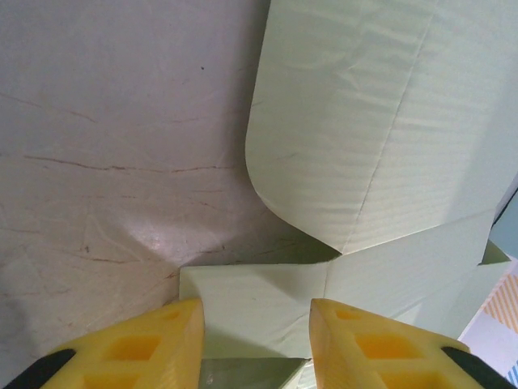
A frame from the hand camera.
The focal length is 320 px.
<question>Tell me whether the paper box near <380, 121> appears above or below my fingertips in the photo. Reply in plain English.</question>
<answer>In the photo, the paper box near <380, 121> is above the fingertips.</answer>
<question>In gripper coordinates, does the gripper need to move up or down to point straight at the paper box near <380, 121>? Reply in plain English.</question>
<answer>To aim directly at the paper box near <380, 121>, the end effector must shift, in its own frame, up.</answer>
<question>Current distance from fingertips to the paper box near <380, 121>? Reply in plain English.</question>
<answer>Measured from the fingertips, the paper box near <380, 121> is 69 millimetres away.</answer>
